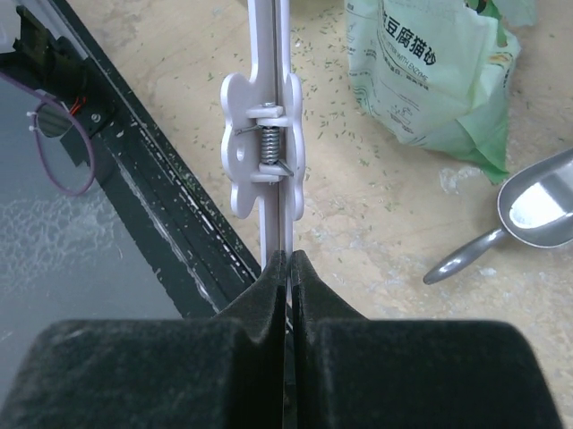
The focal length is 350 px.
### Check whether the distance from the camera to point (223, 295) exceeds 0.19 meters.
Yes.

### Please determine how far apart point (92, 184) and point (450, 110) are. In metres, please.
Roughly 0.53 meters.

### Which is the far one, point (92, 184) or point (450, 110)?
Point (92, 184).

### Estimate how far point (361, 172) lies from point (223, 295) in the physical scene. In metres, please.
Roughly 0.24 meters.

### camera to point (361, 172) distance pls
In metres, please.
Roughly 0.44 meters.

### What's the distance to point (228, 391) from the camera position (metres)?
Roughly 0.03 meters.

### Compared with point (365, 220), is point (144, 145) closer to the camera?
No.

